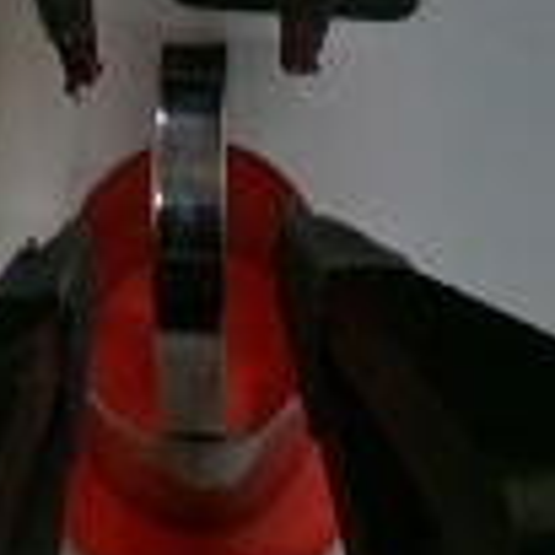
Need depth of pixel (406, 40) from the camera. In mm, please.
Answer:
280 mm.
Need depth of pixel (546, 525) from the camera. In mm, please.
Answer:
77 mm.
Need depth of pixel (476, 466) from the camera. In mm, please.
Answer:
81 mm.
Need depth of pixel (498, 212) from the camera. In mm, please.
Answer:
250 mm.
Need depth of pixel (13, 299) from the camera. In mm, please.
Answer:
107 mm.
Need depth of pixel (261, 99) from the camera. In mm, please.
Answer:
263 mm.
